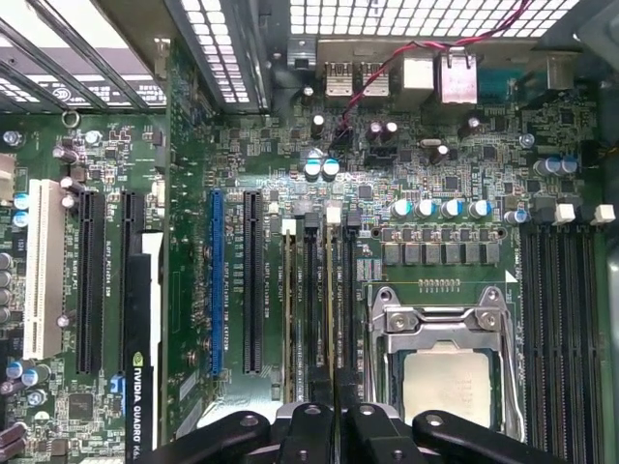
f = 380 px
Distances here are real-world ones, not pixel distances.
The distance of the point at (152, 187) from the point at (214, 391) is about 4.3 inches.
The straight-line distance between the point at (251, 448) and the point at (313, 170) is 5.1 inches.
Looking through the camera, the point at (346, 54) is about 7.0 inches away.
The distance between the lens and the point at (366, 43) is 6.7 inches.
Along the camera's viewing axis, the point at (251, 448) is 4.0 inches out.
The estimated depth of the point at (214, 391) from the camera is 7.6 inches.
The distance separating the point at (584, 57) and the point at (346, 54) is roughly 4.5 inches.
